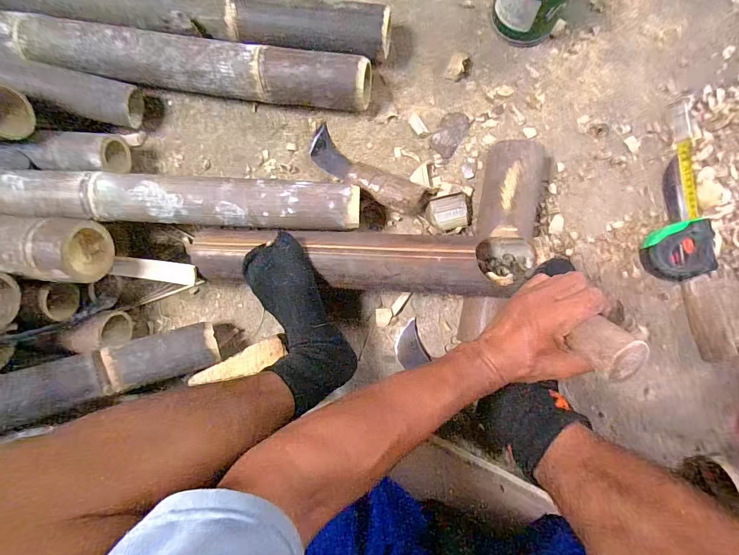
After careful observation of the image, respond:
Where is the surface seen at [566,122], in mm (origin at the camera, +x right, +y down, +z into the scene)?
(293, -231, 547)

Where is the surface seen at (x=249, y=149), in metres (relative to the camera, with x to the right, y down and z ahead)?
(-0.191, -0.202, 0.583)

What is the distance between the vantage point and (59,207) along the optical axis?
0.48 metres

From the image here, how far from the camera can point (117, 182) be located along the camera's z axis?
0.49m

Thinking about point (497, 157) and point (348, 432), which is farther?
point (497, 157)

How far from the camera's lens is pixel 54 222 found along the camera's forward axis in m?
0.47

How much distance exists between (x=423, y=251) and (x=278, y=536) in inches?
13.16

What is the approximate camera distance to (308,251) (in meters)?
0.49

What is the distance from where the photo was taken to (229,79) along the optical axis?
0.52m

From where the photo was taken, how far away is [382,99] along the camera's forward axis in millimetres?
564

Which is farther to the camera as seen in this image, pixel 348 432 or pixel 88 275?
pixel 88 275

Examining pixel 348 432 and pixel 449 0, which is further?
pixel 449 0

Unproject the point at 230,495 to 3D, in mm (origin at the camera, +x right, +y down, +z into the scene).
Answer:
(-85, 134, 226)

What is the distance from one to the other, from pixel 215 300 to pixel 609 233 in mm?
620

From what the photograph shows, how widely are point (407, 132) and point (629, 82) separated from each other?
0.33 metres

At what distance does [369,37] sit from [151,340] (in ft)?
1.72

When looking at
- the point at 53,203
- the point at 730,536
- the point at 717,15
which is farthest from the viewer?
the point at 717,15

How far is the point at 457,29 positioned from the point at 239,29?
318mm

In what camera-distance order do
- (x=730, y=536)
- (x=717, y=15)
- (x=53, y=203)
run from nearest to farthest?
(x=730, y=536), (x=53, y=203), (x=717, y=15)

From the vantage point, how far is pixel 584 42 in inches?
21.28

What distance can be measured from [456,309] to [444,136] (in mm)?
265

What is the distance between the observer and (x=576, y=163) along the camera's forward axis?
55.0cm

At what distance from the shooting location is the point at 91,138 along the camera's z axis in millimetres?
523
